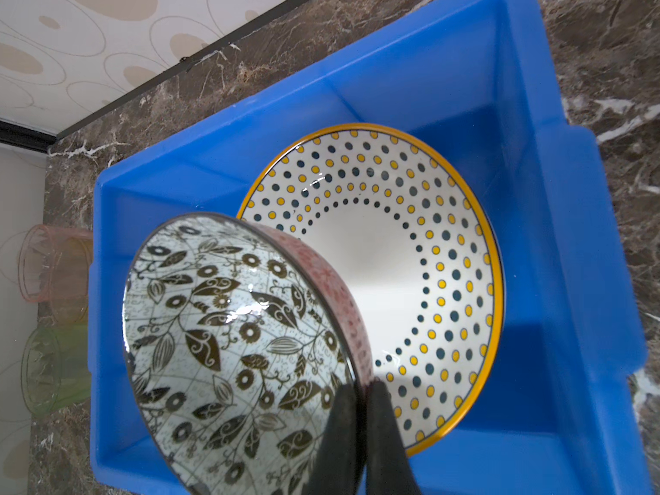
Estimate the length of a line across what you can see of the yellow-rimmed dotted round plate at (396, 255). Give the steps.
True span ≈ 18.4 cm
Edges: (307, 137), (484, 384)
Apparent span = sqrt((484 - 307)^2 + (384 - 137)^2) = 304 px
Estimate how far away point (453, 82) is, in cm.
18.7
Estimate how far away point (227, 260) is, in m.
0.139
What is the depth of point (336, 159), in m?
0.219
